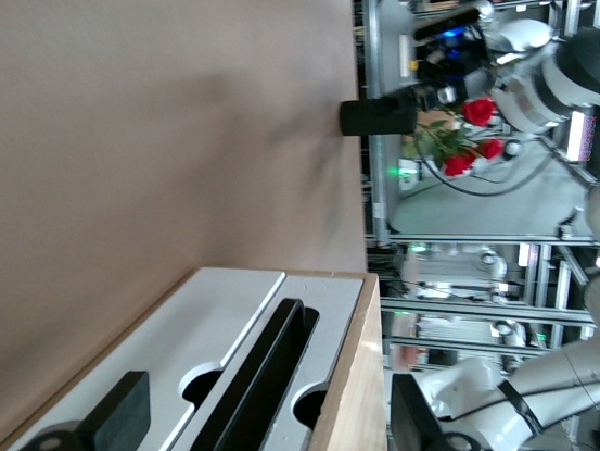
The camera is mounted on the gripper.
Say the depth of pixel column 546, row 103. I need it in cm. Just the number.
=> 57.3
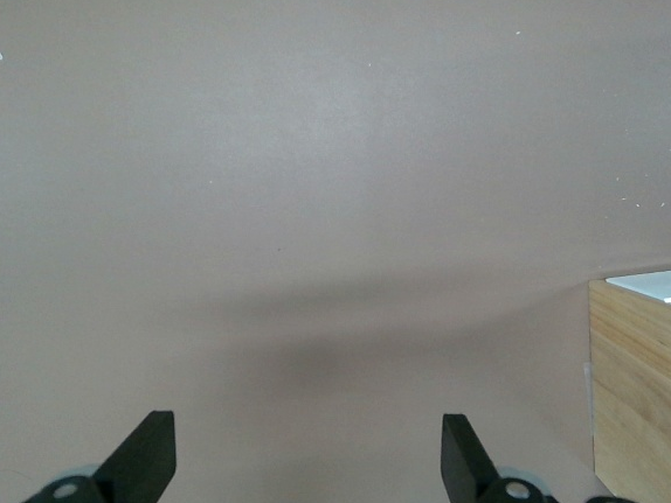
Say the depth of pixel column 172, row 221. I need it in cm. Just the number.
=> 52.0
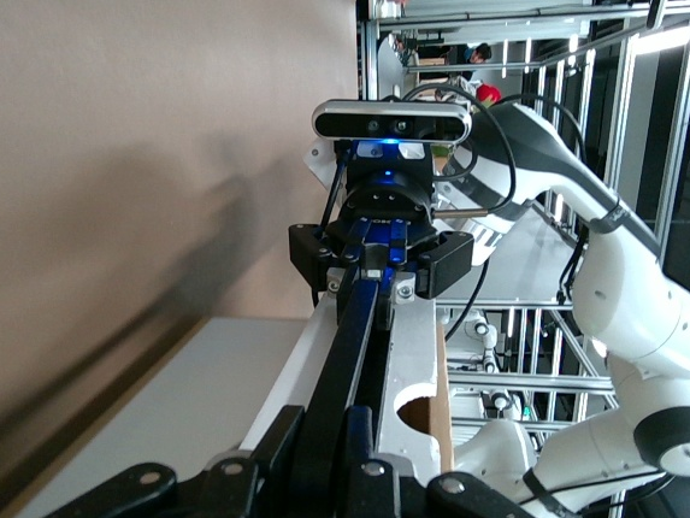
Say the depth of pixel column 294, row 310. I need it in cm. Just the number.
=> 69.7
